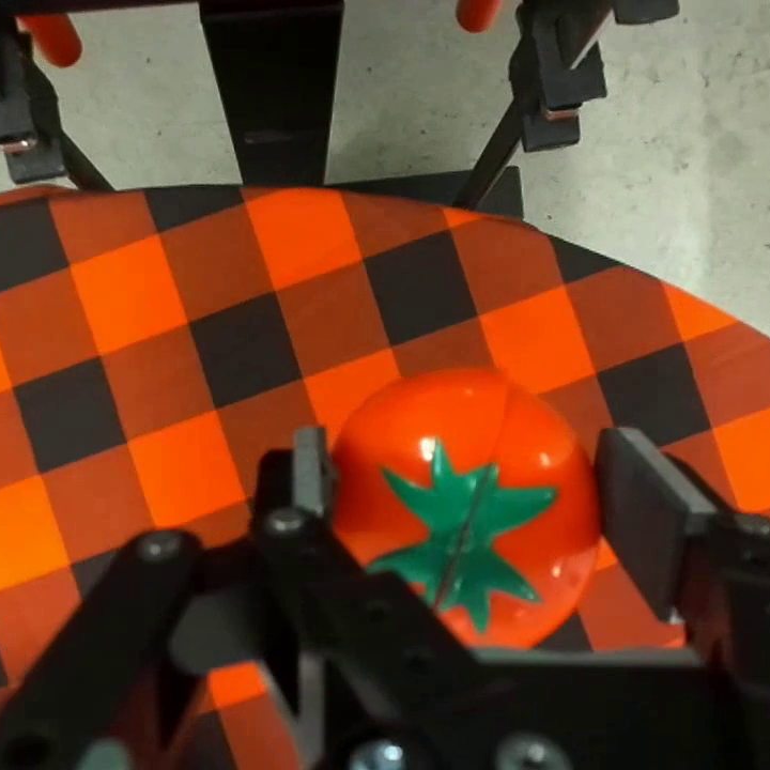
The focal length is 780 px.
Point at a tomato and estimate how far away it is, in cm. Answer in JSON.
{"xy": [465, 498], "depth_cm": 15.2}
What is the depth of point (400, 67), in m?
1.069
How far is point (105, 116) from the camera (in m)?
1.074
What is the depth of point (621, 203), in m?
1.037
